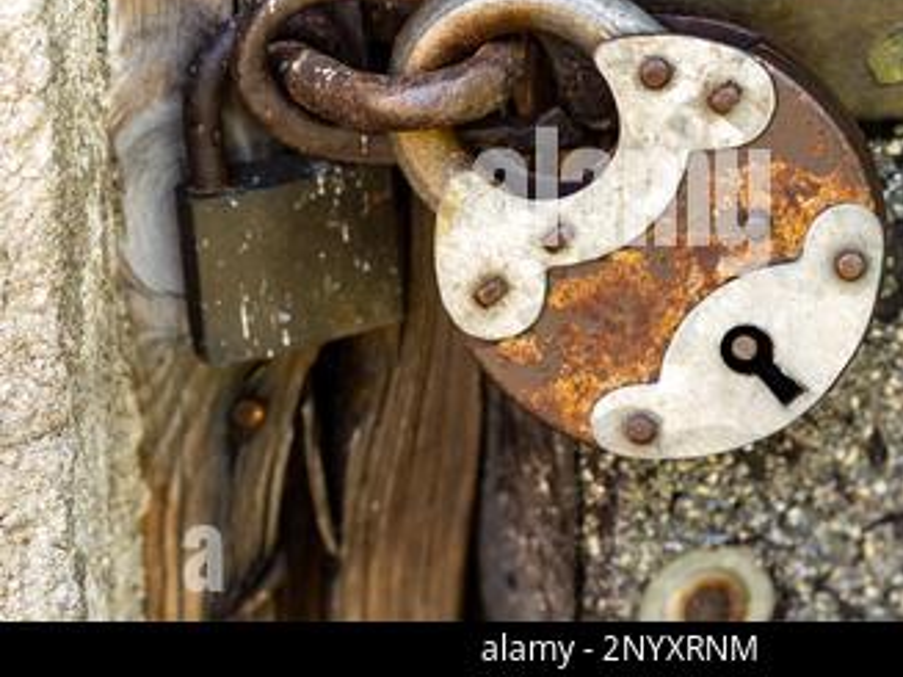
**how far away is the rusty padlock @ (x=630, y=230) from the camera in this shot
Measure in cm. Roughly is fine.**
54 centimetres.

**What distance is the keyhole from the camera at? Measure in cm. Roughly is fine.**
55 centimetres.

**What's the range from the camera to the padlock body @ (x=680, y=274)? Measure in cm. Roughly is fine.**
55 centimetres.

**How far from the camera would you say the white painted metal plate @ (x=608, y=200) is? Measure in cm. Roughly is fine.**
54 centimetres.

**distance from the padlock shackle @ (x=490, y=23) to the keyhole @ (x=760, y=363)? Measure in cm. Roughly is fine.**
9 centimetres.

